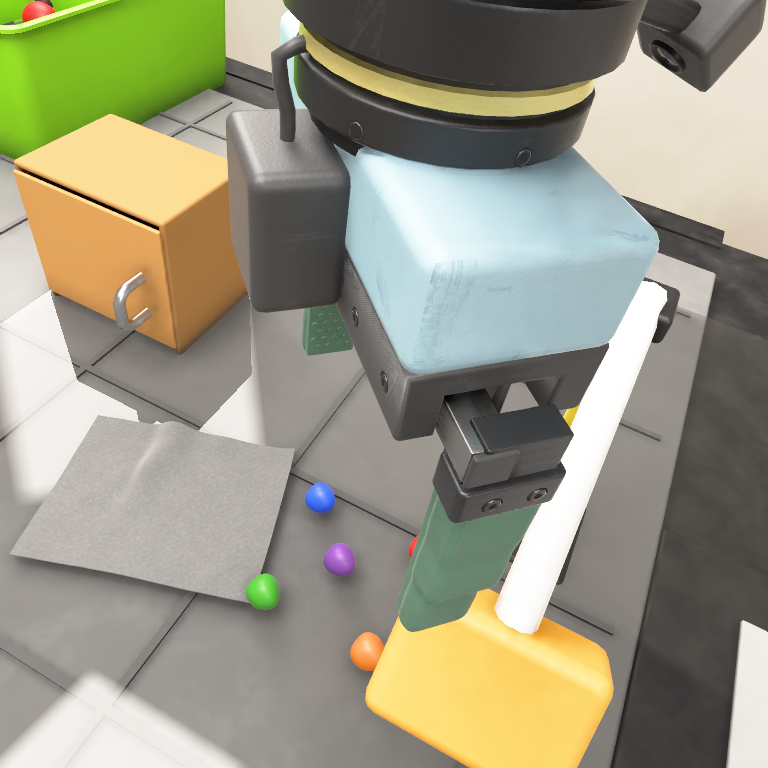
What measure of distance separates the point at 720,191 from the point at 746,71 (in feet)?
1.02

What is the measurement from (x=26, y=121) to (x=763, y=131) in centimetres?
169.9

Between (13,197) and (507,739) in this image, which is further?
(13,197)

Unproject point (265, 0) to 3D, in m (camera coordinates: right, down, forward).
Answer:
(-0.372, -1.205, 2.065)

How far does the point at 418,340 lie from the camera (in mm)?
118

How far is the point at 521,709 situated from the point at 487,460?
21.6cm

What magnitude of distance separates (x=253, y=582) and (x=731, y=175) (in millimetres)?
1819

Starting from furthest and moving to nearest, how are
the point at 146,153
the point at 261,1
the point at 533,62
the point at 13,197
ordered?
the point at 261,1, the point at 13,197, the point at 146,153, the point at 533,62

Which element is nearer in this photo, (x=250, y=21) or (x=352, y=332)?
(x=352, y=332)

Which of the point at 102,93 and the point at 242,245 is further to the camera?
the point at 102,93

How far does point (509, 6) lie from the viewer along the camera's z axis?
0.10 m

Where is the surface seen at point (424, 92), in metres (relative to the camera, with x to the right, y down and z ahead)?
(0.007, -0.051, 0.114)

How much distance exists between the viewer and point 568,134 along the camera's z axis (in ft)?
0.42

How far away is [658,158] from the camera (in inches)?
72.38

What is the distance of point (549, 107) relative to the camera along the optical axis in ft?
0.40

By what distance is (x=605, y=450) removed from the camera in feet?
1.11

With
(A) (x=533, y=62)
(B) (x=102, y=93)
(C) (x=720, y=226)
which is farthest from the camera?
(C) (x=720, y=226)

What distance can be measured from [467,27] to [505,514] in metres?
0.10

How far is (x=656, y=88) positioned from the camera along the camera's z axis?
5.684 ft

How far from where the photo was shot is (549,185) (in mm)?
125

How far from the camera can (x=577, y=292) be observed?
0.396 feet

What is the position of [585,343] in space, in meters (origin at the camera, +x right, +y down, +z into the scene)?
(0.041, -0.008, 0.133)

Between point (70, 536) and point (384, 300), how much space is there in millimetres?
449
